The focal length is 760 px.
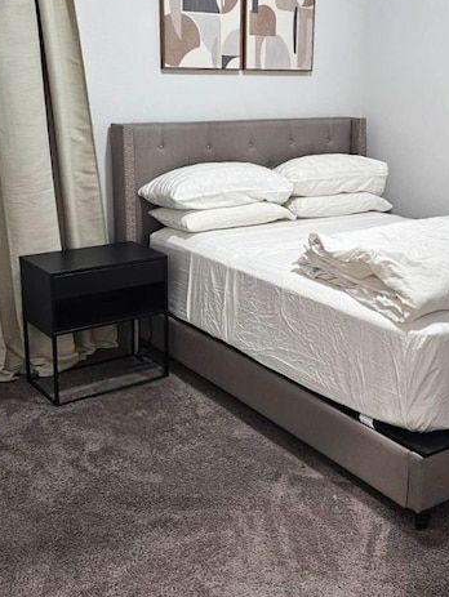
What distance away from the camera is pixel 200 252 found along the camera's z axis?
3.34 metres

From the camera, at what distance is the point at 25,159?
3.34 meters

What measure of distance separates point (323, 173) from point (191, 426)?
1598 millimetres

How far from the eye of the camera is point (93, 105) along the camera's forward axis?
3671 millimetres

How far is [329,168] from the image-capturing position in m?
4.01

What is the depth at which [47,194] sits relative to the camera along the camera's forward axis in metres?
3.43

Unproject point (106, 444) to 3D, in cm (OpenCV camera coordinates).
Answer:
(-45, 55, 296)

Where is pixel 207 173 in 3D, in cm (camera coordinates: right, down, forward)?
(-8, -60, 359)

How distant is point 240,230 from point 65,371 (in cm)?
106

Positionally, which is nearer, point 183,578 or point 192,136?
point 183,578

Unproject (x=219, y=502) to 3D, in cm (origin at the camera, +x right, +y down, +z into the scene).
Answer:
(-1, 67, 257)

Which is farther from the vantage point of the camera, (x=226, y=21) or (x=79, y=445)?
(x=226, y=21)

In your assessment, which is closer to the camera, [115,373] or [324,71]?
[115,373]

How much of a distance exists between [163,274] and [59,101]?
0.90 m

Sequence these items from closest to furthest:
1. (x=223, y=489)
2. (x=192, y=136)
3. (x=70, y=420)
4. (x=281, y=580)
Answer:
(x=281, y=580) → (x=223, y=489) → (x=70, y=420) → (x=192, y=136)

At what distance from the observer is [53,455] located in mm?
2887

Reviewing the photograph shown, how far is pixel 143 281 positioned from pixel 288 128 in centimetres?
137

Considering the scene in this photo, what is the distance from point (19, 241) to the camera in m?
3.42

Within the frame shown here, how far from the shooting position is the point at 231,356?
3155 mm

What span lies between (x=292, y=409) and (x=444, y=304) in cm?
74

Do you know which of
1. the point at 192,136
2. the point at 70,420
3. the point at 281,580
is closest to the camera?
the point at 281,580

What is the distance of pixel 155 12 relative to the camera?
146 inches

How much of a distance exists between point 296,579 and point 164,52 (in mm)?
2599
